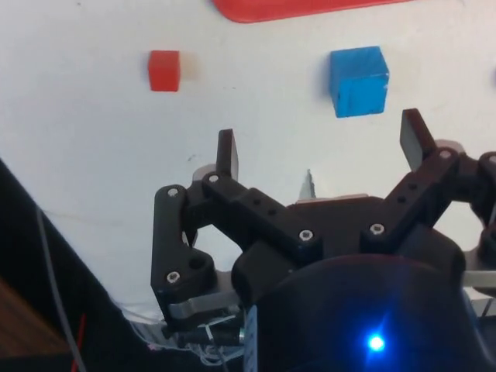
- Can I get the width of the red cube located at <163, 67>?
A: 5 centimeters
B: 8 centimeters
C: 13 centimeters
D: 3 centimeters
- D
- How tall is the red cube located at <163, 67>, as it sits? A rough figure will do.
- 3 centimeters.
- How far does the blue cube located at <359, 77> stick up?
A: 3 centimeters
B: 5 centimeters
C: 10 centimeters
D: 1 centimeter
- B
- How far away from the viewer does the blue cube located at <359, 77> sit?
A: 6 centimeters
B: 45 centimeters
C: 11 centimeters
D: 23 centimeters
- B
